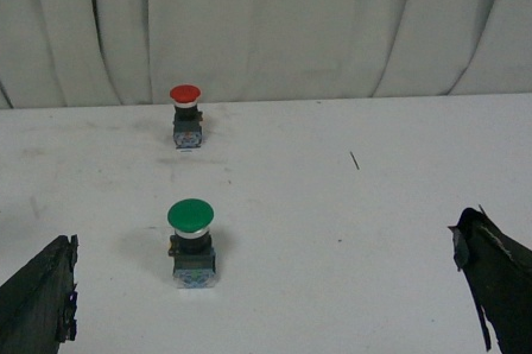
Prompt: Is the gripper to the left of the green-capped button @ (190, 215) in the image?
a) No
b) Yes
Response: a)

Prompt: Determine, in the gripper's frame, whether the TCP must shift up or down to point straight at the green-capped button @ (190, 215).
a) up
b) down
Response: b)

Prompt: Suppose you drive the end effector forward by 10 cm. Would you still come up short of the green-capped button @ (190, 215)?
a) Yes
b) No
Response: a)

